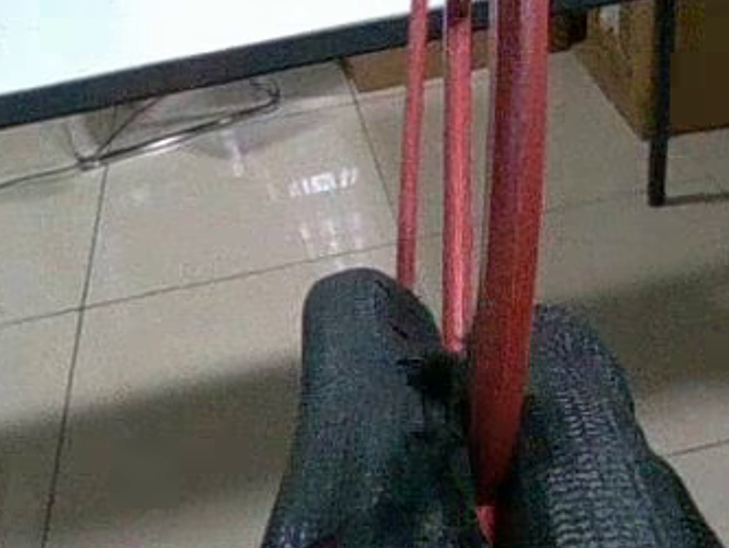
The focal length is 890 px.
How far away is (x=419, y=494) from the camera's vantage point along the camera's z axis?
0.061 meters

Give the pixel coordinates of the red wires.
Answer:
(517,110)

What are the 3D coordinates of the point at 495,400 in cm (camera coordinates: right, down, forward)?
(1.0, 1.0, 6.9)

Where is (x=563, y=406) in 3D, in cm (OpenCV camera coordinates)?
(1.6, 1.0, 6.9)

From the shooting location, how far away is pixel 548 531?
61 mm

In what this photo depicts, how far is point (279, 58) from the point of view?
0.462 meters

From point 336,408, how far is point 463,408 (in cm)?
1.0

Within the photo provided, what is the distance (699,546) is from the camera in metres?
0.060

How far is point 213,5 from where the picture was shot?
50.8 centimetres

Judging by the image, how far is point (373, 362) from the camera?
73 millimetres

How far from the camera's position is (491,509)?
2.70 inches

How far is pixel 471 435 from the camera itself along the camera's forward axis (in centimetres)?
7.0
